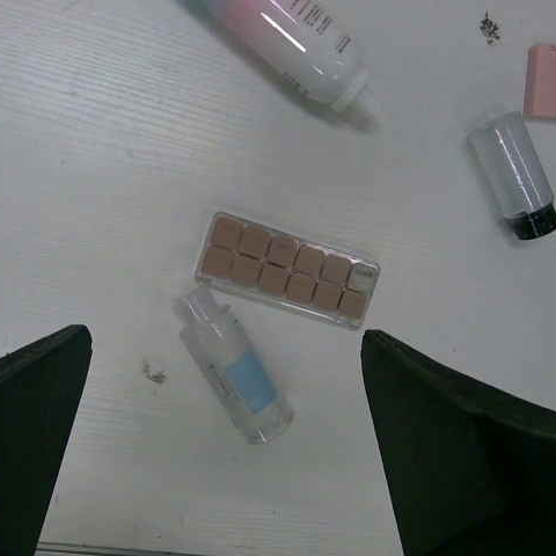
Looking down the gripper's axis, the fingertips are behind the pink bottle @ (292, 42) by 20.9 cm.
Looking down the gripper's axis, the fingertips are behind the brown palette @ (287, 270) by 13.1 cm.
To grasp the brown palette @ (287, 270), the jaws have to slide right.
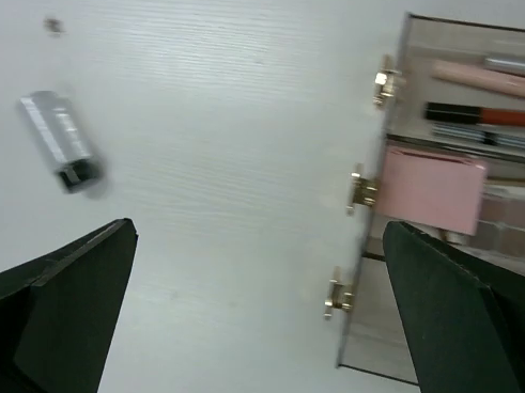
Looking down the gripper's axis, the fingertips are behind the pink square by 10.1 cm.
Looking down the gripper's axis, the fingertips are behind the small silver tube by 17.2 cm.
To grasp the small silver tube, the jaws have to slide left.
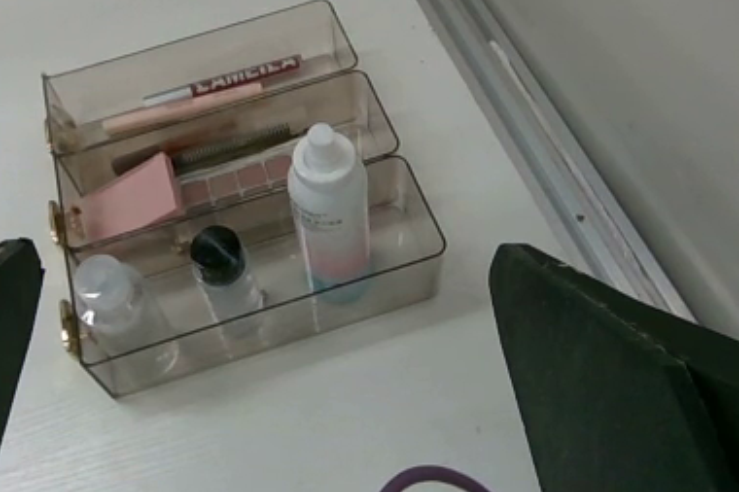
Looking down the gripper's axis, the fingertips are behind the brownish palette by 25.5 cm.
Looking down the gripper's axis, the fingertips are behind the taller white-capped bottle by 16.3 cm.
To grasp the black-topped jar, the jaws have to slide left.
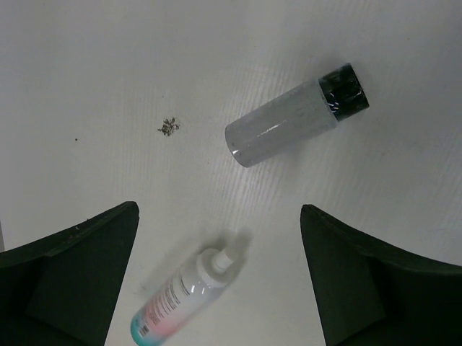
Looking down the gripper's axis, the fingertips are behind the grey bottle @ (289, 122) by 5.8 cm.
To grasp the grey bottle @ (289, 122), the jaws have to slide right.
